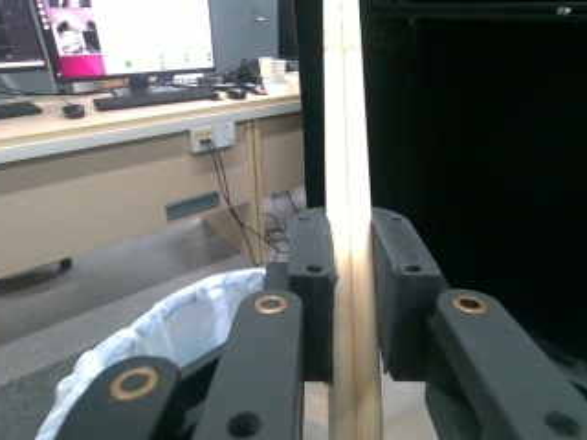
- the stick at pixel (x=347, y=156) camera depth: 12.6 centimetres.
- camera range to the spot at (x=217, y=215): 208.0 centimetres.
- nearer item, the spot at (x=32, y=151) vs the spot at (x=547, y=118): The spot at (x=547, y=118).
